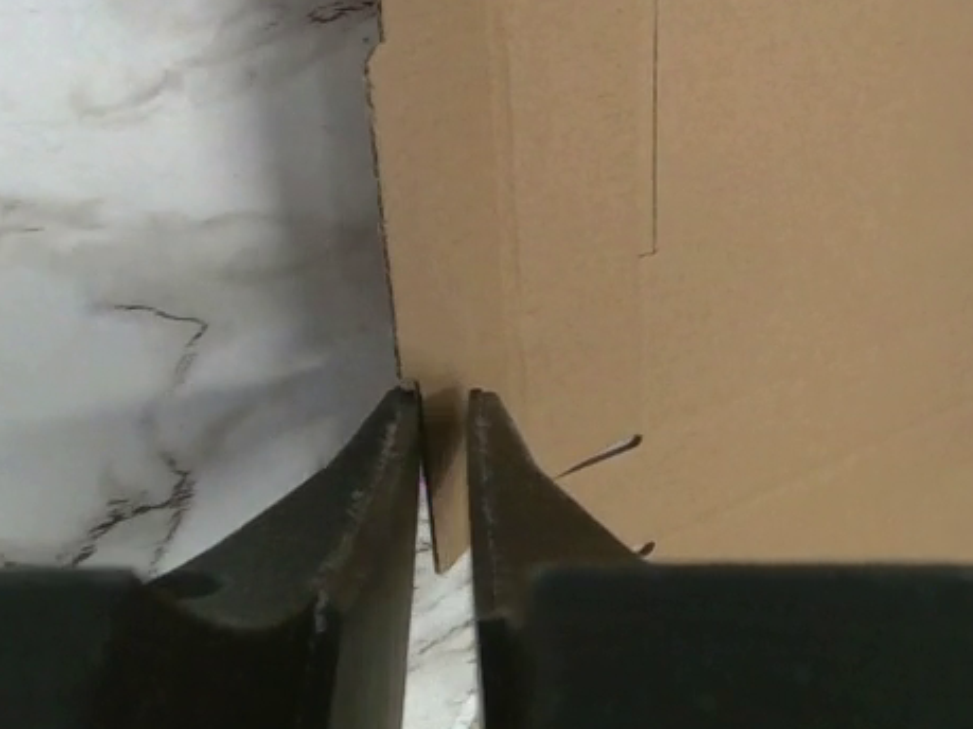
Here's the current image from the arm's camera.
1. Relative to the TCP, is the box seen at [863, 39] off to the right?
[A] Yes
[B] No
[A]
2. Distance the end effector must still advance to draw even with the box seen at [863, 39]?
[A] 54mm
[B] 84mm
[B]
